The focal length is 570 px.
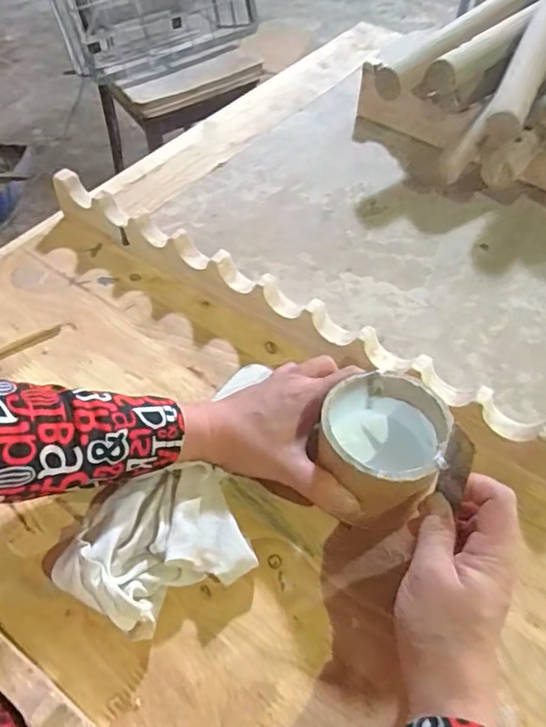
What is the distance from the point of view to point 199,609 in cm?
36.7

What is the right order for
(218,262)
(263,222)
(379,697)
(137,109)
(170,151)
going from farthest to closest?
(137,109), (170,151), (263,222), (218,262), (379,697)

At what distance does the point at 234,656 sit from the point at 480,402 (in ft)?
0.802

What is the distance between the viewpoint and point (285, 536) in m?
0.401

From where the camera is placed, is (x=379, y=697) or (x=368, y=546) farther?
(x=368, y=546)

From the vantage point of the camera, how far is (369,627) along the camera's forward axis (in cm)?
36.5

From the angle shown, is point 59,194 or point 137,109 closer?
point 59,194

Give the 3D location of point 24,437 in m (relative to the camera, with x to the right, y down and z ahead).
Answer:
(-0.146, 0.044, 0.327)

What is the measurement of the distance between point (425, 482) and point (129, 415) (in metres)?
0.197

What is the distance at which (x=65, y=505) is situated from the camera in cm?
41.0

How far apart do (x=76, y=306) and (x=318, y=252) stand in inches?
10.31

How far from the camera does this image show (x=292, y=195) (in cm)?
69.3

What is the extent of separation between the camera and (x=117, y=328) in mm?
523

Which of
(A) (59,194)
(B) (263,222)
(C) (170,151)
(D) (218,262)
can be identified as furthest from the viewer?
(C) (170,151)

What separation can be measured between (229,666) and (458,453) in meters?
0.193

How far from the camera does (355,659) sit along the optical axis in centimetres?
35.3

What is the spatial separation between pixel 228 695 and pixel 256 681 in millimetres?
19

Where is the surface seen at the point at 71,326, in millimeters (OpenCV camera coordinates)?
(-187, -34, 519)

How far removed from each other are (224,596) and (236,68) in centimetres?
184.5

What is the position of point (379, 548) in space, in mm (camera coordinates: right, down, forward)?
(74, 131, 398)

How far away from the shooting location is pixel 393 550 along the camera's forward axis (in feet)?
1.304

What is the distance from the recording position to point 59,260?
0.579 meters

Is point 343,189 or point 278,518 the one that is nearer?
point 278,518
